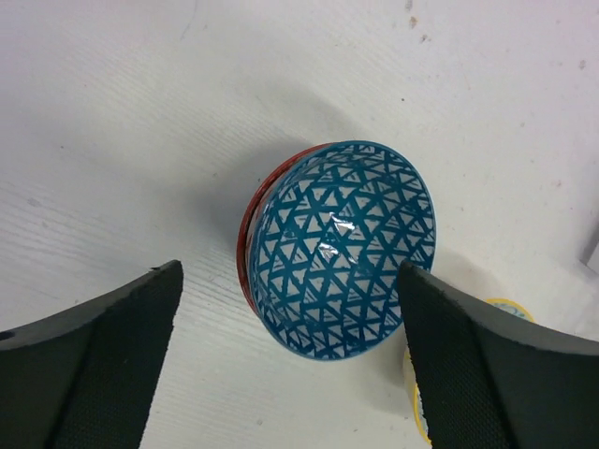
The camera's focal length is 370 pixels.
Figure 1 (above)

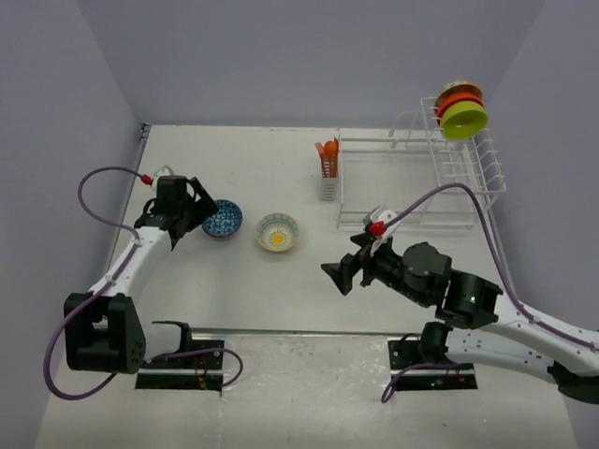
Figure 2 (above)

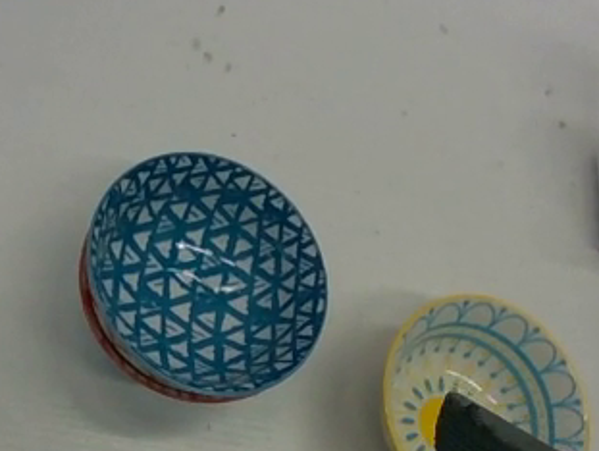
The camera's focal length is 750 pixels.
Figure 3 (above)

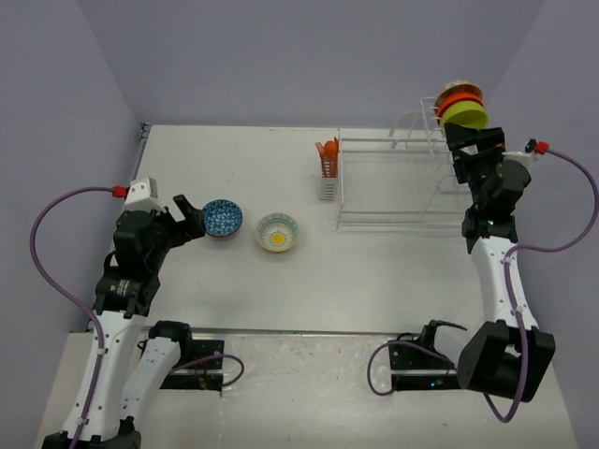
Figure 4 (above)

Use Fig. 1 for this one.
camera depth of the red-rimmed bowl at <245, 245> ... 0.179m
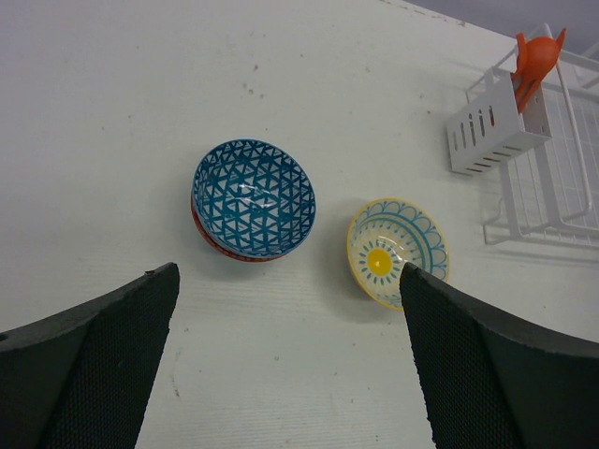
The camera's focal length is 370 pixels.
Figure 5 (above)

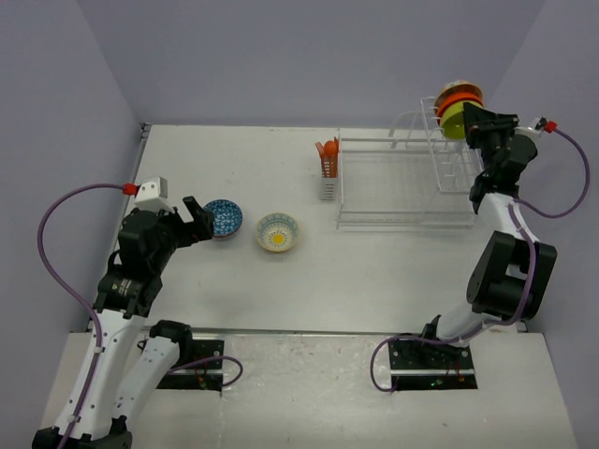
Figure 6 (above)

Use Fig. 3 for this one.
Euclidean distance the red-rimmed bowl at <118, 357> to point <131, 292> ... 0.049m
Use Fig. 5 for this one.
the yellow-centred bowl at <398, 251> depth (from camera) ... 0.432m
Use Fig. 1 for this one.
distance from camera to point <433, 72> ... 0.270m
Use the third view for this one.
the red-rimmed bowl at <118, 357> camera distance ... 0.319m
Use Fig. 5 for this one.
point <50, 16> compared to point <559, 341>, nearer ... Point <559, 341>
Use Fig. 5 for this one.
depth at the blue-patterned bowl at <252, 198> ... 0.383m
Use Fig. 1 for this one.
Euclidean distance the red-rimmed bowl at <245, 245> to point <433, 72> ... 0.198m
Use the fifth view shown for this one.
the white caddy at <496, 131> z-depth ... 0.437m
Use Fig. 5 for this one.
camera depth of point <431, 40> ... 0.579m
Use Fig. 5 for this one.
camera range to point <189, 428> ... 0.323m
